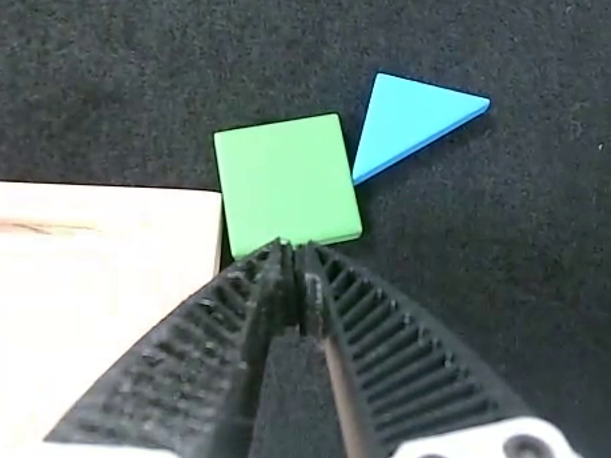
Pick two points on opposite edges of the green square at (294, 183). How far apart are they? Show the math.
Physical size ≈ 3.5 cm
Opposite edges: (223, 195), (351, 175)
Size in the image = sqrt((351 - 223)^2 + (195 - 175)^2) = 130 px
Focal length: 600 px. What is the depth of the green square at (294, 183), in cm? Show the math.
Depth = focal length * physical size / size in the image = 600 * 3.5 / 130 = 16.2 cm
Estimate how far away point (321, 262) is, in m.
0.127
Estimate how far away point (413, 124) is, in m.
0.174
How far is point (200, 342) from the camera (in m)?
0.098
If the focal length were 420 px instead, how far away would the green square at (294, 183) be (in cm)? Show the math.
Depth = focal length * physical size / size in the image = 420 * 3.5 / 130 = 11.3 cm
